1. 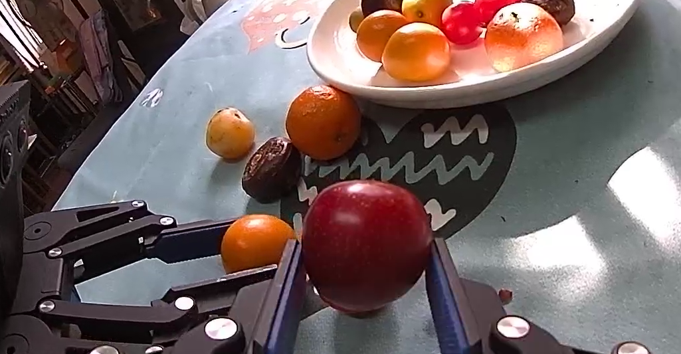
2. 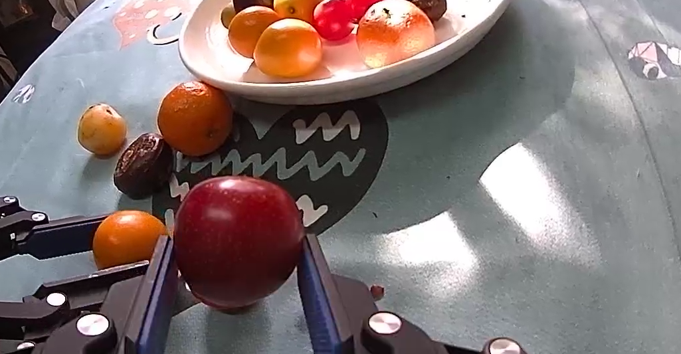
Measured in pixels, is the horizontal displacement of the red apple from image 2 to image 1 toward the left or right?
Right.
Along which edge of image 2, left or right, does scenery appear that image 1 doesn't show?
Right.
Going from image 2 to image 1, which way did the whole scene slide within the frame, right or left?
Right.
